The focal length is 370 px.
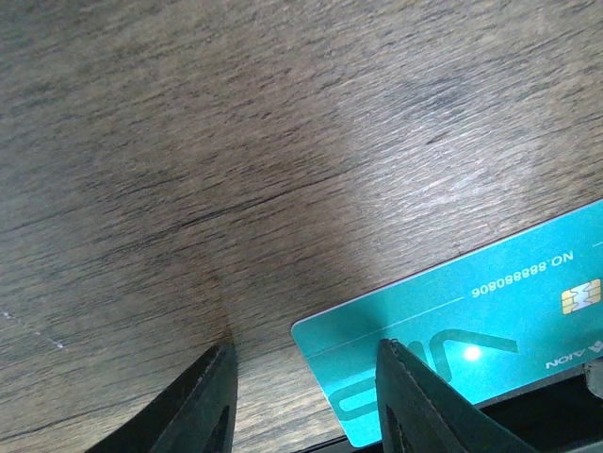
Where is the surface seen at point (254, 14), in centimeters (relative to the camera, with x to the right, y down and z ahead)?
(-0.9, -3.7, 6.4)

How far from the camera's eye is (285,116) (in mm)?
71

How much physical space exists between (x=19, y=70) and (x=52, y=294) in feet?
0.153

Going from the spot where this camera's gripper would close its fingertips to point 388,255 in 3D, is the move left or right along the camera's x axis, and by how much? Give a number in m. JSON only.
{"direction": "right", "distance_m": 0.019}

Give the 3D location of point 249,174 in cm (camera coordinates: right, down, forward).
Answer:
(-1.1, -1.1, 7.5)

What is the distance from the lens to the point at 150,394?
97 millimetres

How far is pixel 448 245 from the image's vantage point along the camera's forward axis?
0.088 meters

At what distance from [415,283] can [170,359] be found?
65mm

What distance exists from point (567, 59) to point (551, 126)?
0.013 metres

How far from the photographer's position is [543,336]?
104 mm

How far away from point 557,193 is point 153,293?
0.318 feet

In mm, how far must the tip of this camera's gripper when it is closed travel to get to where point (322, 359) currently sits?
6

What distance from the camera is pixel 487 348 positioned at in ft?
0.339

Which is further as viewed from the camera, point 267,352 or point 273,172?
point 267,352

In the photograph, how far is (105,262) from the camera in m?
0.080

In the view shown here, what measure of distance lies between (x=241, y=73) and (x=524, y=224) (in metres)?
0.073

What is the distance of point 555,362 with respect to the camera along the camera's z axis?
11.0cm

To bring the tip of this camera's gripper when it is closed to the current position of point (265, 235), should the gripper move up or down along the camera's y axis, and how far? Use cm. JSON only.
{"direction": "up", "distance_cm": 3.3}

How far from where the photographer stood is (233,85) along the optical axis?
0.068 m

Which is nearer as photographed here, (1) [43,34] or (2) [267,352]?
(1) [43,34]

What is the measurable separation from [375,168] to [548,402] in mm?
115

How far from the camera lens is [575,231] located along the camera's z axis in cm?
9.1

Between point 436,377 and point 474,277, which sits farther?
point 474,277

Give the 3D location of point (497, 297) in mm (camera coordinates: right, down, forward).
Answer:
(50, 18, 96)

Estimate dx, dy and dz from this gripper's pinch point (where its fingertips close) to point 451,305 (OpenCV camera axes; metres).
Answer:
(0.037, -0.015, 0.000)
